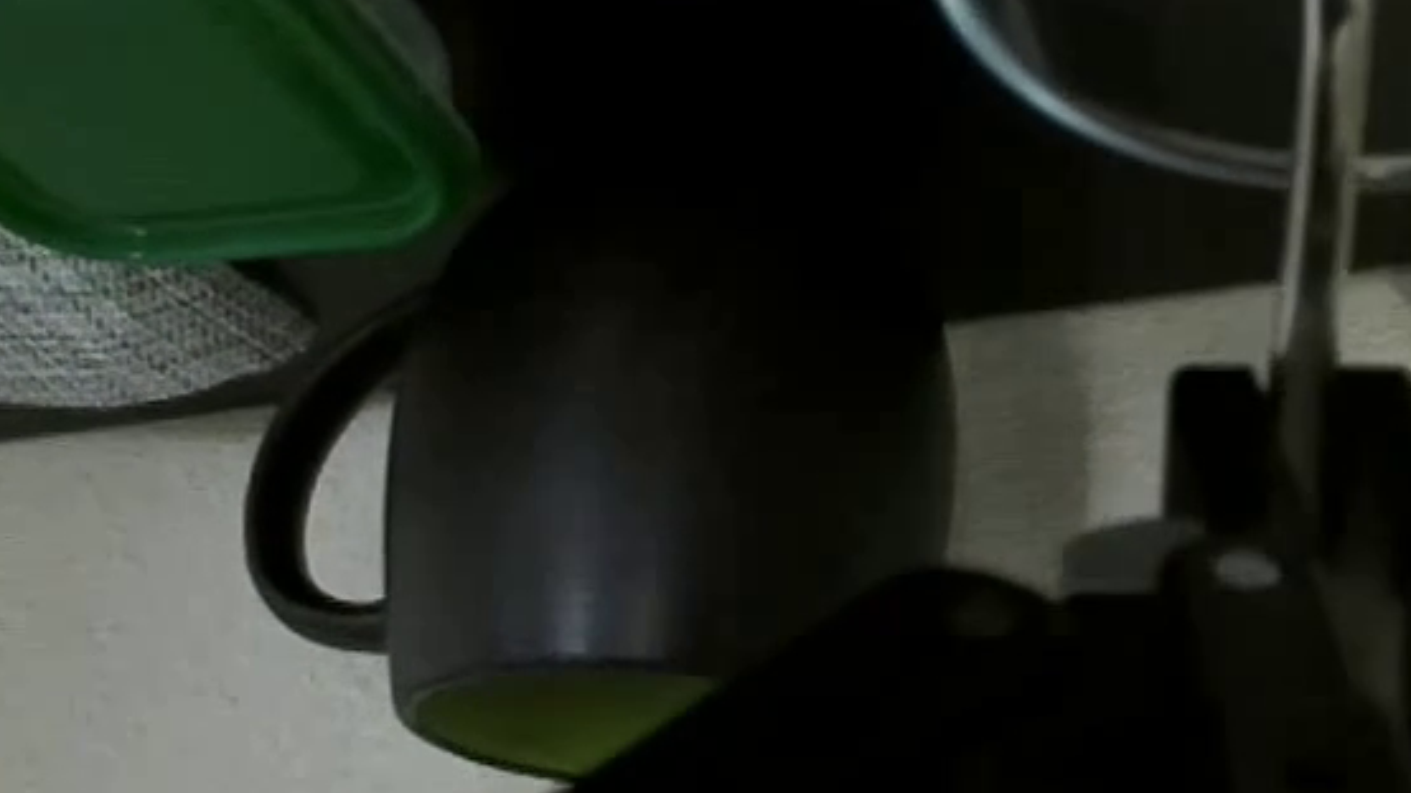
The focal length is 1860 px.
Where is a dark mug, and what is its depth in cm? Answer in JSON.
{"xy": [664, 369], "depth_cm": 31.2}
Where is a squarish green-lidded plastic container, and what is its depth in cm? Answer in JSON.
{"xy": [87, 1], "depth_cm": 26.5}
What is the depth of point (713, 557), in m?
0.30
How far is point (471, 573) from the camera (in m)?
0.31
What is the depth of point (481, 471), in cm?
31.2
